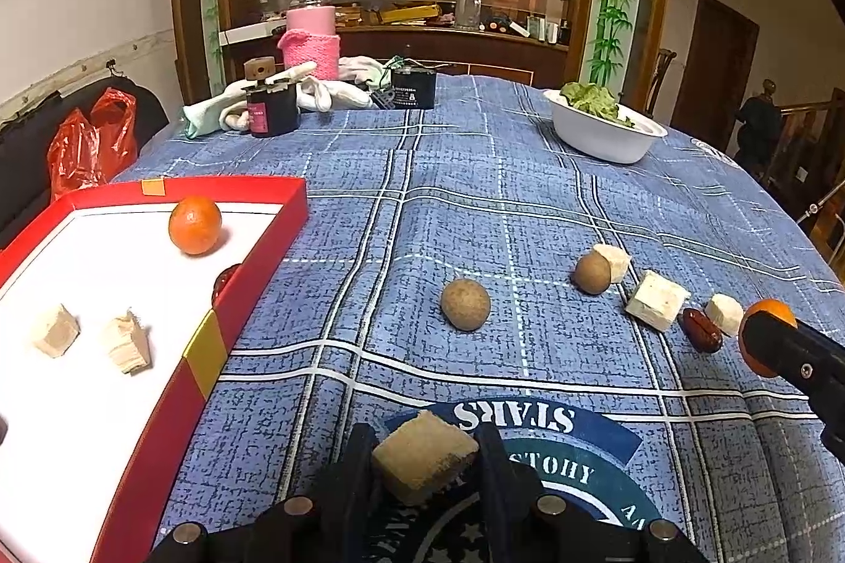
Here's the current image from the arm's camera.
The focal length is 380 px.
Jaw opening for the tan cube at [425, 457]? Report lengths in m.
0.025 metres
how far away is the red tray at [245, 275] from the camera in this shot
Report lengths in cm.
13.7 centimetres
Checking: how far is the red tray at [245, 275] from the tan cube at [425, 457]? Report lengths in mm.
99 millimetres
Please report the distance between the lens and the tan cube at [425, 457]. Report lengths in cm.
9.5 centimetres
